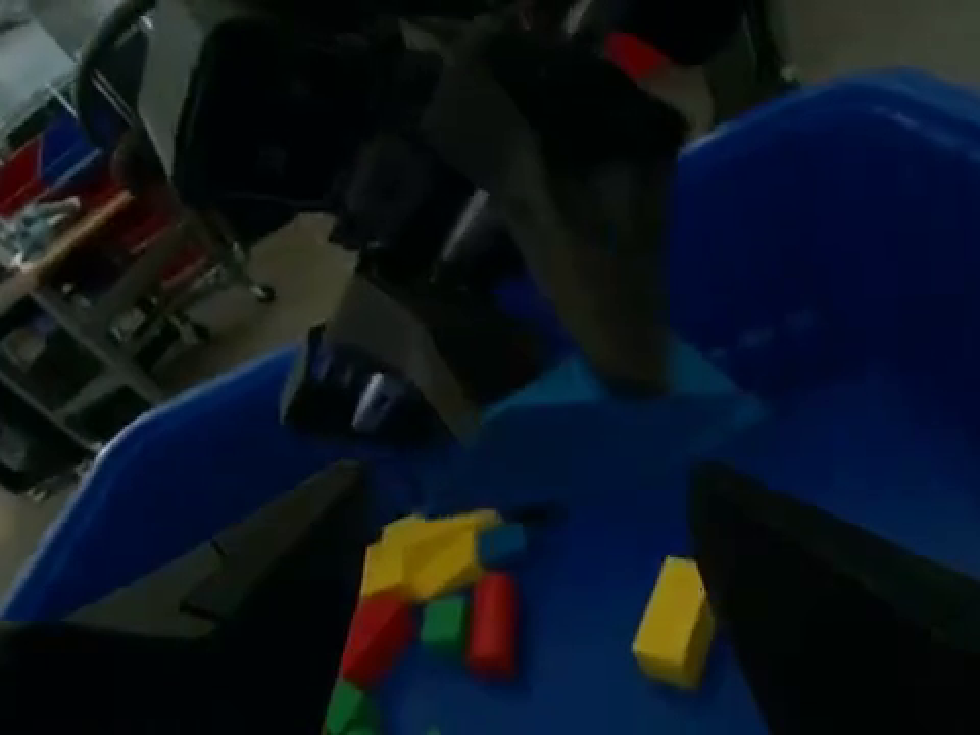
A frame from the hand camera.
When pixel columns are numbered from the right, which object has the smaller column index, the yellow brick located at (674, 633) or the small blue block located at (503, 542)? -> The yellow brick.
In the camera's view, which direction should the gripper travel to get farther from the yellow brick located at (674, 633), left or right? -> Left.
